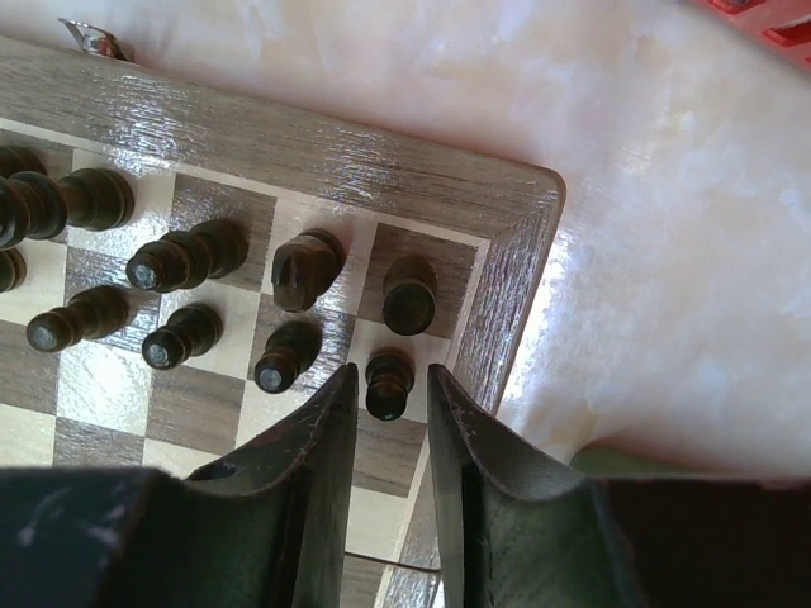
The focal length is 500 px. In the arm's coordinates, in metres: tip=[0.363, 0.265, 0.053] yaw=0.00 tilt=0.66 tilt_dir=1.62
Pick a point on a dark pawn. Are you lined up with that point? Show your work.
Dark pawn: at (388, 385)
Going straight down, the gripper lands at: (393, 375)
Offset right in the image ≈ -0.001 m
Offset up in the image ≈ -0.001 m
Image right, in the arm's axes = (cos(yaw), sin(yaw)) = (cos(0.00), sin(0.00)) = (1.000, 0.000)
Image up, in the arm's axes = (-sin(yaw), cos(yaw)) = (0.000, 1.000)
Move = offset right × image right + offset up × image up = -0.001 × (1.000, 0.000) + (-0.001) × (0.000, 1.000) = (-0.001, -0.001) m
Target = tip + move = (0.363, 0.265) + (-0.001, -0.001) = (0.362, 0.264) m
Distance to move = √((-0.001)² + (-0.001)²) = 0.001 m
Lined up (within 0.02 m)? 0.001 < 0.02, so yes
